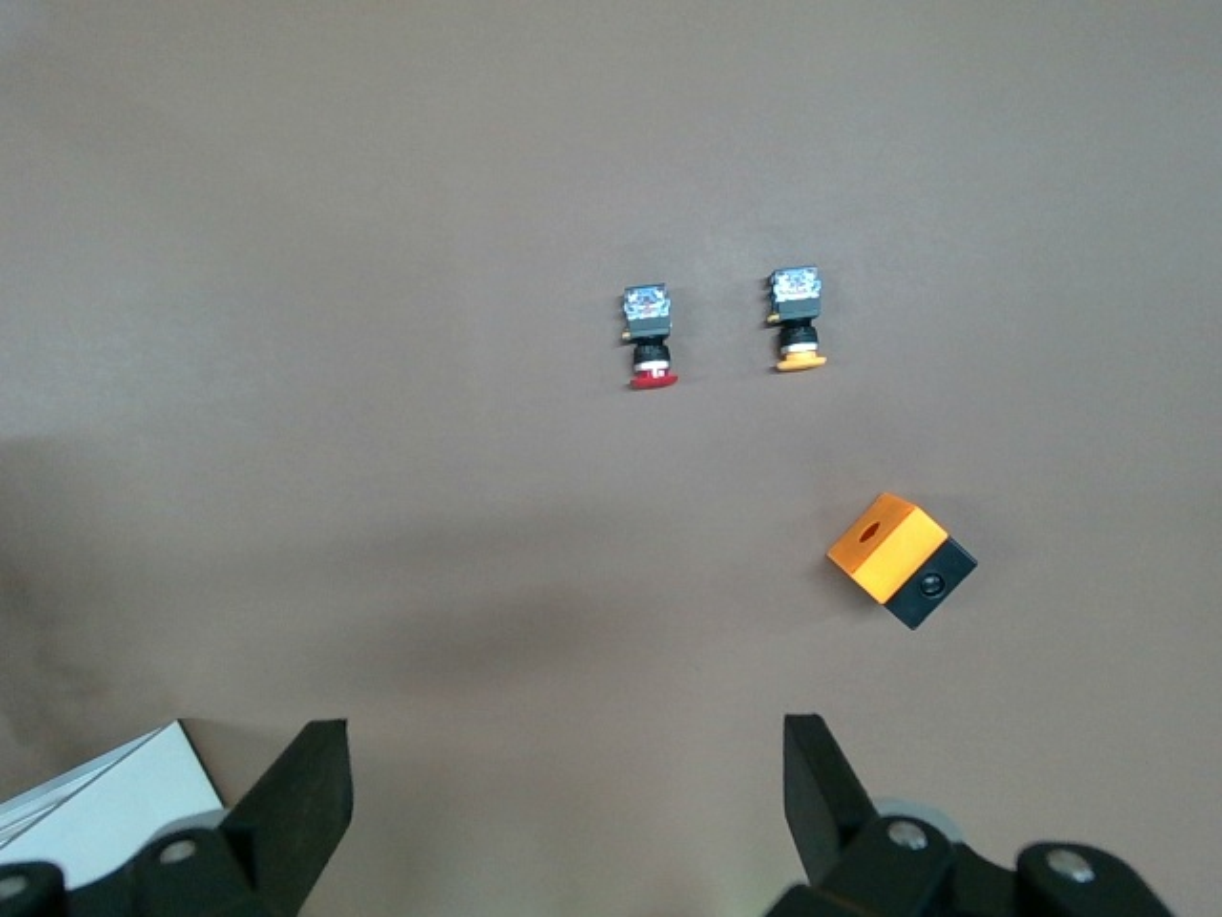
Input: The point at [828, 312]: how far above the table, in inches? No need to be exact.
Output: 0in
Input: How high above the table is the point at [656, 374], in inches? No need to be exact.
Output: 1in
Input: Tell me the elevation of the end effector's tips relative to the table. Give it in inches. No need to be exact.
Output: 18in
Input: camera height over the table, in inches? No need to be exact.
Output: 24in
